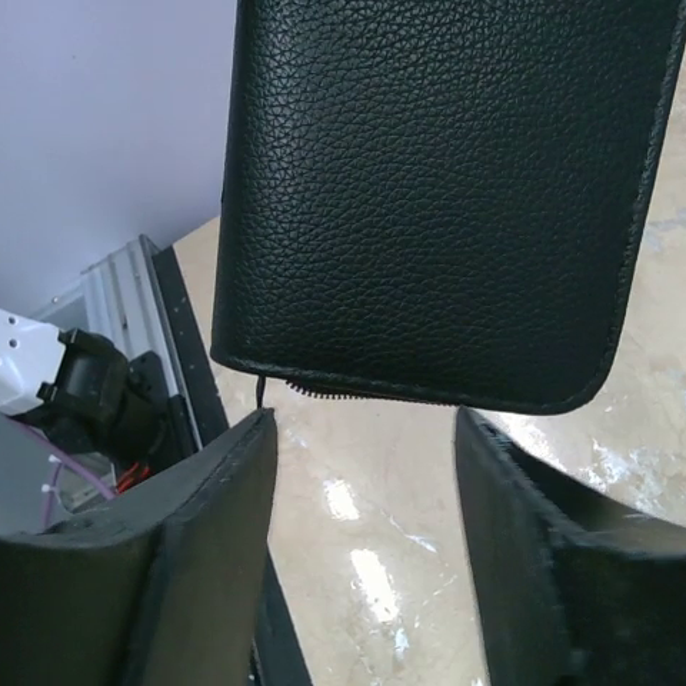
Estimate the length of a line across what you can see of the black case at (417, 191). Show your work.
Actual span ~ 10.2 cm
Endpoints: (226, 176), (646, 209)
Apparent span = sqrt((646 - 226)**2 + (209 - 176)**2) = 421 px
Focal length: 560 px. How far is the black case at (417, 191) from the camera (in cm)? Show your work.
Distance = focal length * actual span / apparent span = 560 * 10.2 / 421 = 13.6 cm
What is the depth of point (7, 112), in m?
0.566
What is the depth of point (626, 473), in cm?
40.3
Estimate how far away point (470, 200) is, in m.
0.133
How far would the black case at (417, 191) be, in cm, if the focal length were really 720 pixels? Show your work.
Distance = focal length * actual span / apparent span = 720 * 10.2 / 421 = 17.4 cm
